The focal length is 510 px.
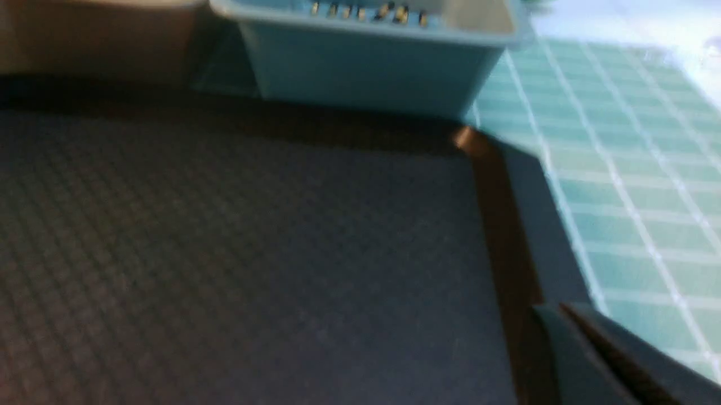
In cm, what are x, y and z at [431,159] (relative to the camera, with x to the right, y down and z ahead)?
(4.7, -4.0, 39.3)

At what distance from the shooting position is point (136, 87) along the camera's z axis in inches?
16.40

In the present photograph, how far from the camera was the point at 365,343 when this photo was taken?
262 millimetres

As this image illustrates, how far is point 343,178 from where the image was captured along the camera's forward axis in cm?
36.6

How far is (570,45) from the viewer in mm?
599

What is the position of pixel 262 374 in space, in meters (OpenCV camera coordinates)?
(-0.052, 0.078, 0.244)

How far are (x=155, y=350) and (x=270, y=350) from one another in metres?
0.055

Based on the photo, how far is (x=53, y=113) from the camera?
1.296 feet

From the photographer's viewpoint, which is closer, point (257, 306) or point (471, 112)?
point (257, 306)

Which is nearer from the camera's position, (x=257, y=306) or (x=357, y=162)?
(x=257, y=306)

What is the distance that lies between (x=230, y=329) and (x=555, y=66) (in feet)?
1.475

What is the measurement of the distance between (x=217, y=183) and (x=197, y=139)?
0.057 m

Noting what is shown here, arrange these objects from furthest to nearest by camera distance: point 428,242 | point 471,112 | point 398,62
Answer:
1. point 471,112
2. point 398,62
3. point 428,242

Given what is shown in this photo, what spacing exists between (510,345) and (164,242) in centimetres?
20.5

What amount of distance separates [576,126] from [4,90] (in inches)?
18.63

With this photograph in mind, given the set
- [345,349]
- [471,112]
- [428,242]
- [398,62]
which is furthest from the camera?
[471,112]

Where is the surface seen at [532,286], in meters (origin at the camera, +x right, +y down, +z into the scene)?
(0.084, 0.039, 0.268)

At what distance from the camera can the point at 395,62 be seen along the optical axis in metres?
0.385

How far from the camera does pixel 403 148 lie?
400mm

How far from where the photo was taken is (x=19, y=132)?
0.373 metres

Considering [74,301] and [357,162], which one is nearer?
[74,301]

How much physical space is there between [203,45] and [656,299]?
1.301 ft

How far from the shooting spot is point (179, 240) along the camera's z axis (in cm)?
30.6
